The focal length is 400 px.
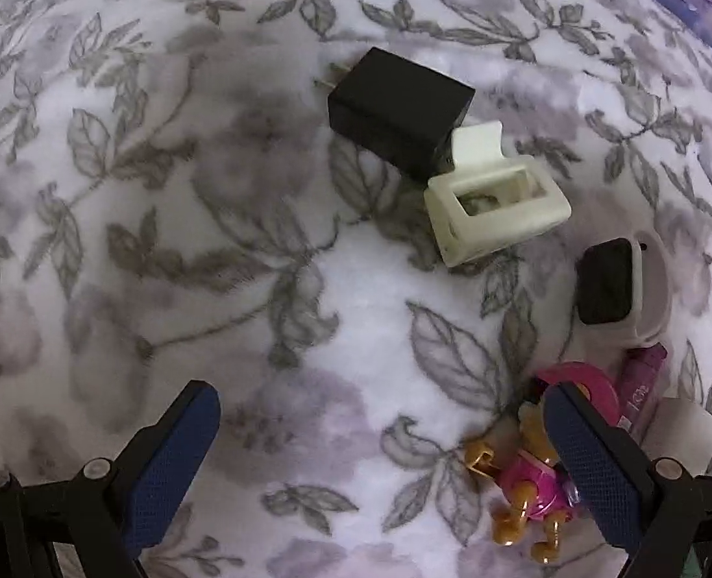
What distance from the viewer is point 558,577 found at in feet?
0.455

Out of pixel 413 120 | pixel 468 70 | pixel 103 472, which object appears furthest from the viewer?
pixel 468 70

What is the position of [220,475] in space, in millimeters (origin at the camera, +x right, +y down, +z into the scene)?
(-56, 76, 144)

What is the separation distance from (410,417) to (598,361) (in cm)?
9.2

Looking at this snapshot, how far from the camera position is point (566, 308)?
16.2cm

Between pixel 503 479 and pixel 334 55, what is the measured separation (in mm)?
202

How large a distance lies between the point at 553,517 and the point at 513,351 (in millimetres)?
74

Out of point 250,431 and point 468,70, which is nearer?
point 250,431

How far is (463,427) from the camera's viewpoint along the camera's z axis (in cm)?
15.2

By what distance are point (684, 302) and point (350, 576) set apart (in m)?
0.217

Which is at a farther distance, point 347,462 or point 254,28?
point 254,28

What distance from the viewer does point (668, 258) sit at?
0.168 m

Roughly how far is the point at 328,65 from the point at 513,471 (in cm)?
19.5

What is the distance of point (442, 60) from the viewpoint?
16.9 cm

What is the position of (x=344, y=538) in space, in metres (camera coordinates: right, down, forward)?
(-0.006, 0.103, 0.142)

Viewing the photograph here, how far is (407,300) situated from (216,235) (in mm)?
84

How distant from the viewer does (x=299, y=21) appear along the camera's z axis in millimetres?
184

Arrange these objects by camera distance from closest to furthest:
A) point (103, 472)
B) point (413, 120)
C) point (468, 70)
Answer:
point (103, 472), point (413, 120), point (468, 70)

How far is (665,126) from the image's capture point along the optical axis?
0.582 ft

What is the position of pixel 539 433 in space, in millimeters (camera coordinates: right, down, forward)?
(68, 56, 132)

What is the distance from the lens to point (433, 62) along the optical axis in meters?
0.169

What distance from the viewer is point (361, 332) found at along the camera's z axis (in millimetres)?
157

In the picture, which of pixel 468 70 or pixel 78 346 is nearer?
pixel 78 346
